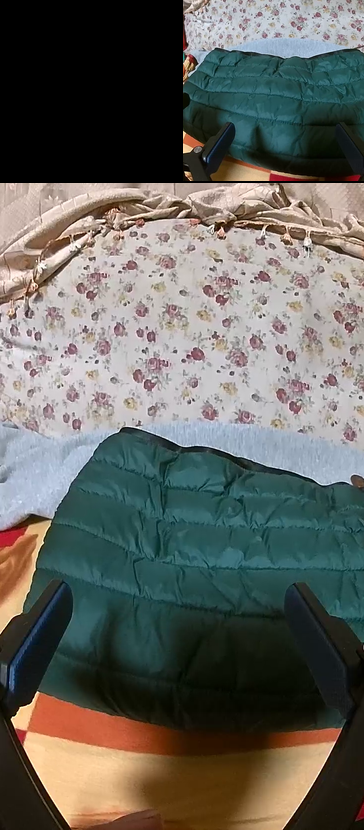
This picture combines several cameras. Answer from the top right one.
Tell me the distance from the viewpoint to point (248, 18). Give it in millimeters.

490 millimetres

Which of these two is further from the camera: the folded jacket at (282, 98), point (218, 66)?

Point (218, 66)

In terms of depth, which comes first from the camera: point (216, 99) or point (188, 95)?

Point (188, 95)

